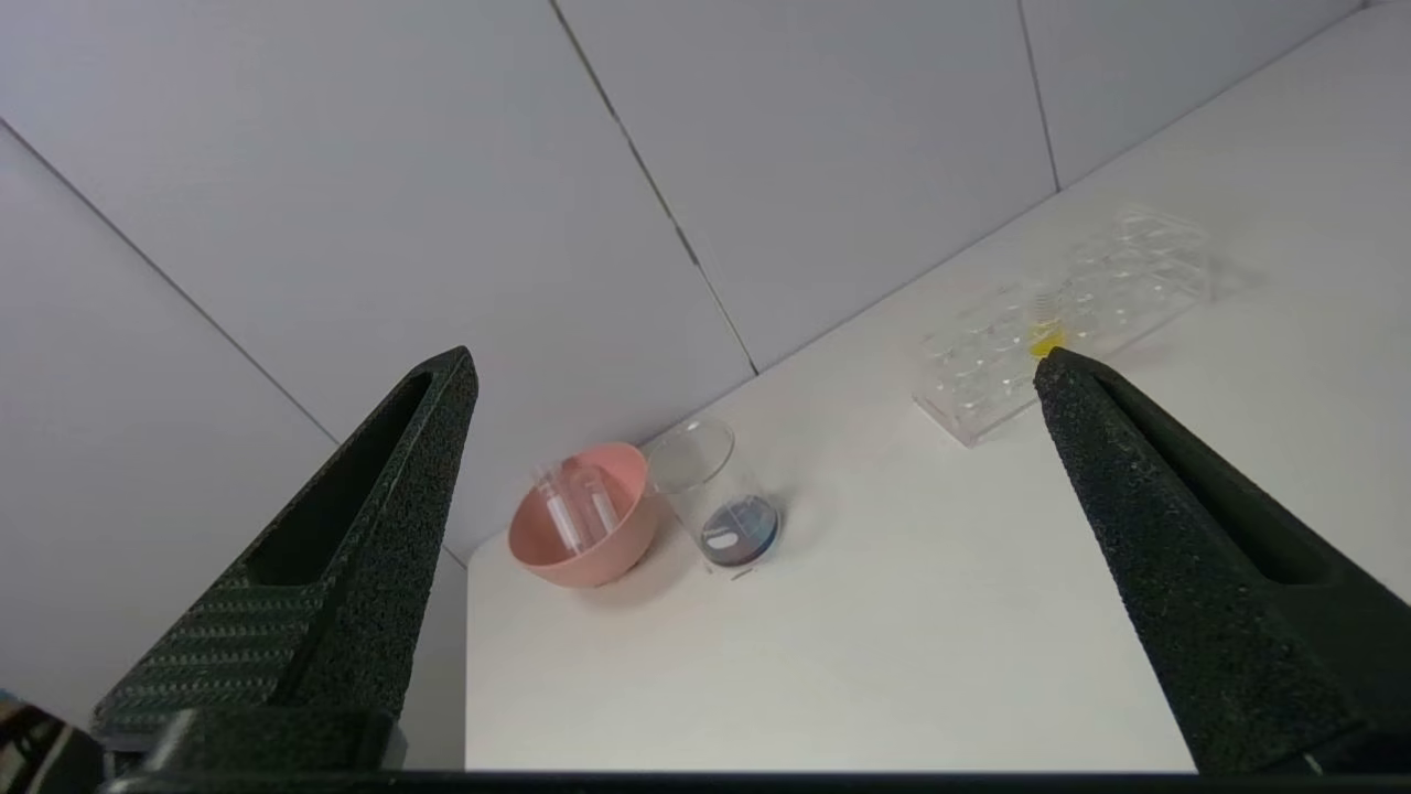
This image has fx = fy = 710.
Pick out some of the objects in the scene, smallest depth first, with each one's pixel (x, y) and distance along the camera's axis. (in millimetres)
1. clear glass beaker: [697, 467]; 608 mm
2. pink bowl: [534, 540]; 671 mm

